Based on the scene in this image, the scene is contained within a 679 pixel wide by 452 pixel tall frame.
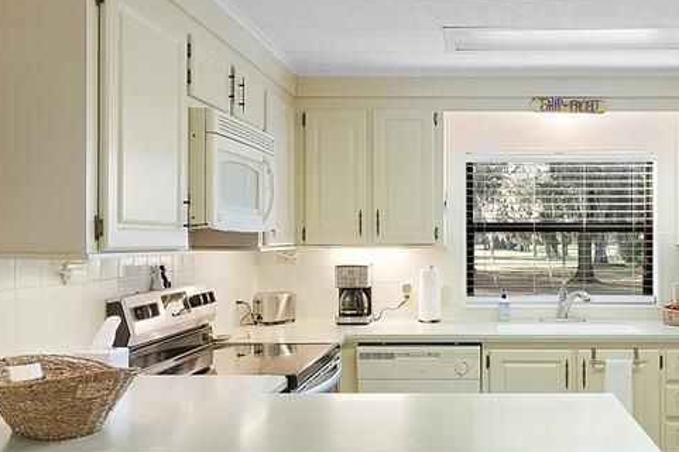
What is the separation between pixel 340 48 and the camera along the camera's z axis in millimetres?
3872

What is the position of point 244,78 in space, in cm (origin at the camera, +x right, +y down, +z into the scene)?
(-37, -61, 348)

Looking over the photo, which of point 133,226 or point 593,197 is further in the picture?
point 593,197

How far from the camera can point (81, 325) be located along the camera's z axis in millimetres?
2883

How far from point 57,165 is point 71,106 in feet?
0.50

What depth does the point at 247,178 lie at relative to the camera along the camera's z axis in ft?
10.7

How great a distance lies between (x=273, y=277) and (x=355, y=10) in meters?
2.03

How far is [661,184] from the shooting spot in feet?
14.9

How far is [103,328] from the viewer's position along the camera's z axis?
9.00 ft

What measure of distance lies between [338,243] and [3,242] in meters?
2.45

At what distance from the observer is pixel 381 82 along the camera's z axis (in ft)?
14.7

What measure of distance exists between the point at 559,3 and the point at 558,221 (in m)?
1.99

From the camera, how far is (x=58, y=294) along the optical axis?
2.74 metres

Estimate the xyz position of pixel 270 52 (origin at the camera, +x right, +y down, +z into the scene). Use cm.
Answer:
(-30, -80, 390)

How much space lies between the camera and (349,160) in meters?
4.48

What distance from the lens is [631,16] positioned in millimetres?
3051

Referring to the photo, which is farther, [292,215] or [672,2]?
[292,215]

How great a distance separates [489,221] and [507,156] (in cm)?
40

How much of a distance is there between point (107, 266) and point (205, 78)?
76 centimetres

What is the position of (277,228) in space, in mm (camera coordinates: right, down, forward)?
(-289, 12, 4090)

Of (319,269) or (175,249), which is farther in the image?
(319,269)

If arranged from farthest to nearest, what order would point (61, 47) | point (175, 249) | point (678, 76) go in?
point (678, 76), point (175, 249), point (61, 47)

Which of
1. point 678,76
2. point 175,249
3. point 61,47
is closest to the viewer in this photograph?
point 61,47
